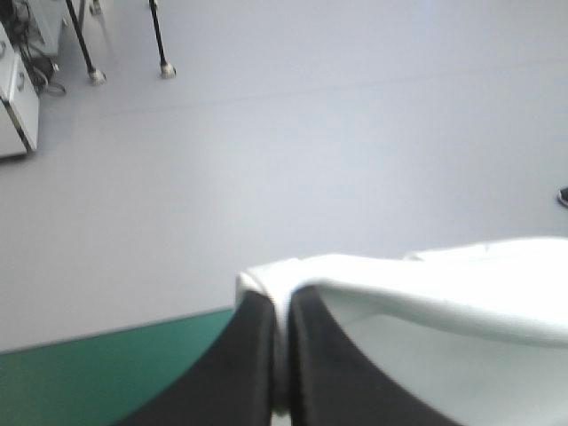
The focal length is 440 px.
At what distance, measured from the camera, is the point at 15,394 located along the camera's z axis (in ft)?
1.303

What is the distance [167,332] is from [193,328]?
2.6 centimetres

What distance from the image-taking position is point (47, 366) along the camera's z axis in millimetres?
417

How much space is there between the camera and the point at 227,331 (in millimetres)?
88

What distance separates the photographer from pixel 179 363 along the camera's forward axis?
0.421m

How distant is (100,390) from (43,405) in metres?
0.049

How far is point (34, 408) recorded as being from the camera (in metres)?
0.389

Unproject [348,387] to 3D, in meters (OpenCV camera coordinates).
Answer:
(0.010, 0.030, 0.068)

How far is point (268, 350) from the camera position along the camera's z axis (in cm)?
8.5

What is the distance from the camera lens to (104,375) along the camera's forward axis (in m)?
0.412

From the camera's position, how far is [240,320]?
0.299 feet

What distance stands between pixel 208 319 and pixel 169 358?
0.051 meters

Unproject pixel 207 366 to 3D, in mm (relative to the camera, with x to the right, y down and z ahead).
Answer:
(-12, 30, 74)

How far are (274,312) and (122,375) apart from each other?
0.375 metres

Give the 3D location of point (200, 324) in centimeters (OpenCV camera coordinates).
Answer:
(-8.2, 13.7, 45.1)

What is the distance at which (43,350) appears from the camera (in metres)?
0.429

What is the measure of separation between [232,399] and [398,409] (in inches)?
0.92

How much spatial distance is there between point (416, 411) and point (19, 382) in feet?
1.489
